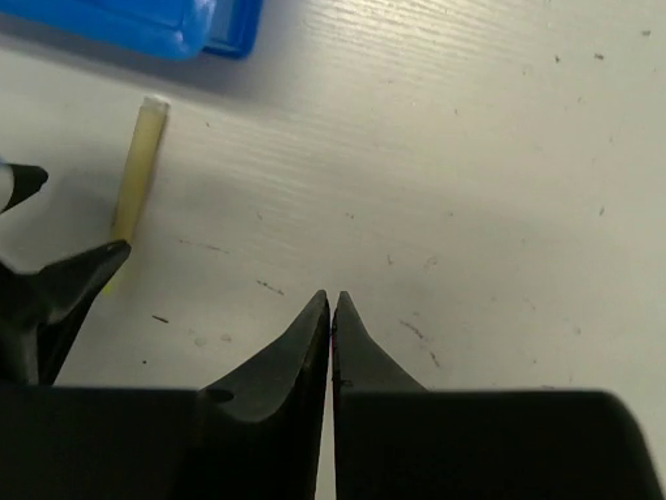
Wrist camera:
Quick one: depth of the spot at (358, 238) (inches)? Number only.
10.4

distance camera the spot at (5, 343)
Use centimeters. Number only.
16.2

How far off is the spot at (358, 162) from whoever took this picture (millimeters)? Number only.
252

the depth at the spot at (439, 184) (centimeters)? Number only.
25.2

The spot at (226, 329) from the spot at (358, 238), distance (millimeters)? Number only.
90

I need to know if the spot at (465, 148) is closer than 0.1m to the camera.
no

